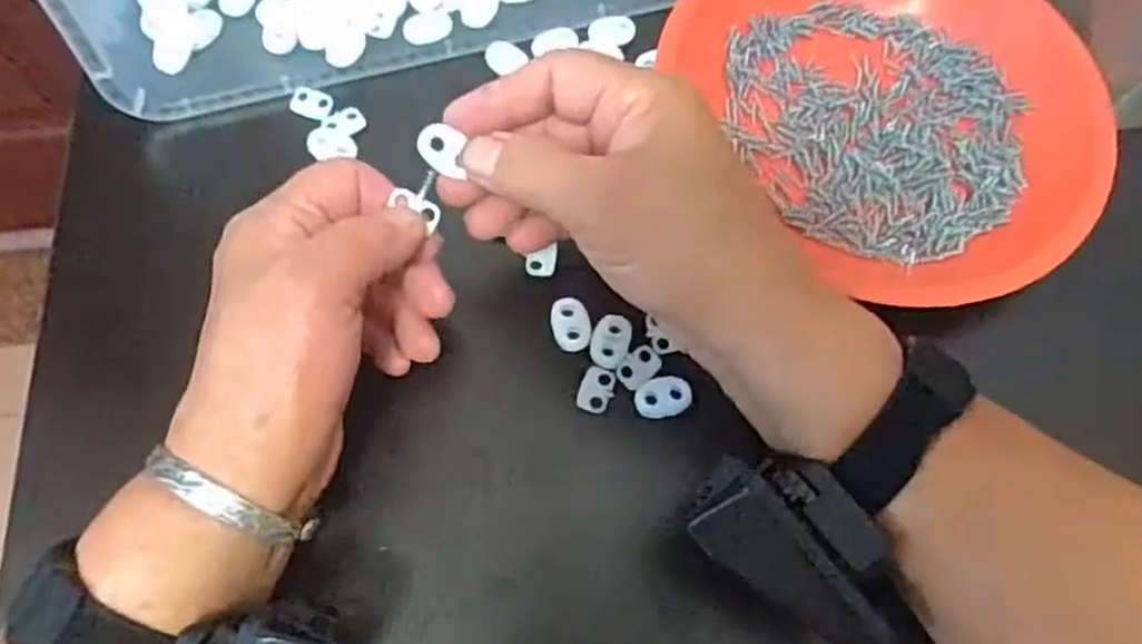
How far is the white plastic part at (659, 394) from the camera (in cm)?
31.9
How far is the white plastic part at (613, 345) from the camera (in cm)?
32.8
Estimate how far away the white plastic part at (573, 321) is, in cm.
32.9
